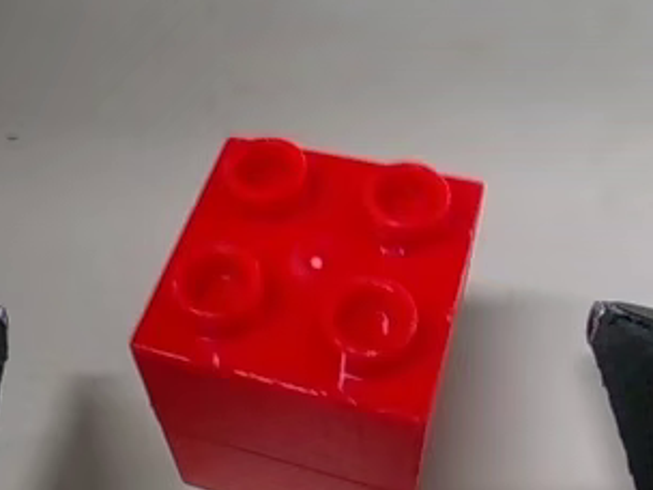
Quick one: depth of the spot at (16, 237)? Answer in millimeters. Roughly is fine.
131 millimeters
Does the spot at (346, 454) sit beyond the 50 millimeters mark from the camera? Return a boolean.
true
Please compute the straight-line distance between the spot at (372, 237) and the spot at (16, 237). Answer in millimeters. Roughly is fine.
68 millimeters
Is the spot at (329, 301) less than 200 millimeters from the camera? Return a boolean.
true
